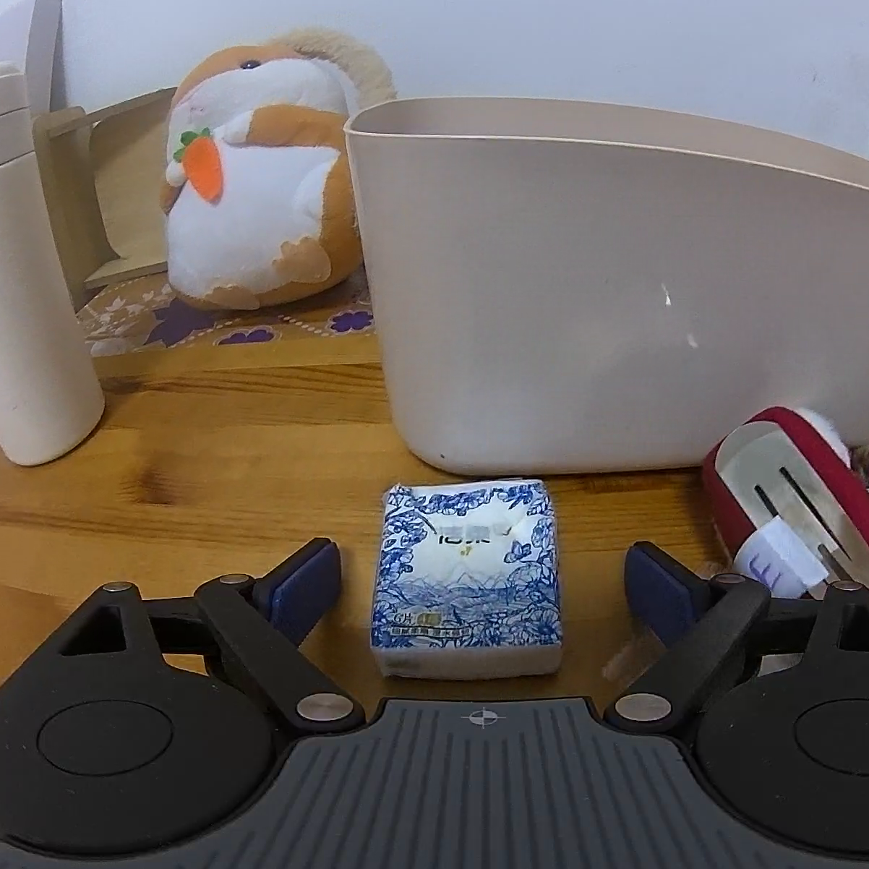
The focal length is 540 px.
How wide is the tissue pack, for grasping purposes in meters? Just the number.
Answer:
0.049
